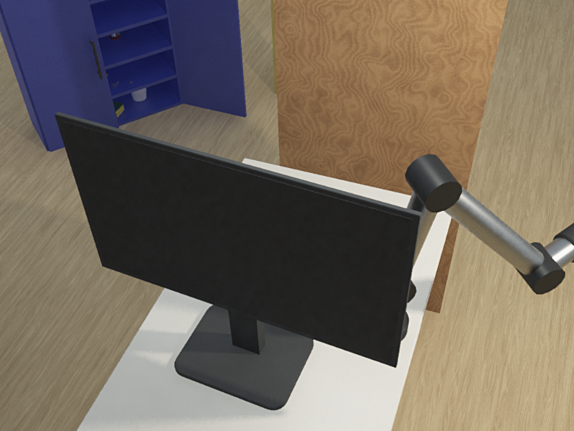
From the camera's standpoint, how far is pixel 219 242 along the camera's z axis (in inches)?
42.96

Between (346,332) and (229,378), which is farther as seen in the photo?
(229,378)

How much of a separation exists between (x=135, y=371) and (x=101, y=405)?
0.083 m

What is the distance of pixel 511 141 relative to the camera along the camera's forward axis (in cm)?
280.5

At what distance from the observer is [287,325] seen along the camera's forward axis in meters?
1.171

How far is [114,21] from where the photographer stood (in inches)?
105.86

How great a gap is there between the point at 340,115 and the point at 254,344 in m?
0.762

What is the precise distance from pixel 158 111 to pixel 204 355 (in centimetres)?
186.9

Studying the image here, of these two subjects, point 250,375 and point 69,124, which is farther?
point 250,375

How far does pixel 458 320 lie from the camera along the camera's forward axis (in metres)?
2.206

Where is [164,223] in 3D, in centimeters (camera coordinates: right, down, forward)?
(-19.2, 1.3, 111.8)

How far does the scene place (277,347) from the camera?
1.302m

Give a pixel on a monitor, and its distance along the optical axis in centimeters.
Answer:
[247,256], 108.6 centimeters

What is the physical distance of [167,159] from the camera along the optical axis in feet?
3.311

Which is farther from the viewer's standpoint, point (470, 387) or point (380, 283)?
point (470, 387)

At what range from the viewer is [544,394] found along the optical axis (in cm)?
201.8

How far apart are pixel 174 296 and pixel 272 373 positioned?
10.58 inches

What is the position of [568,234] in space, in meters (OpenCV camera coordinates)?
(0.497, 0.034, 1.255)
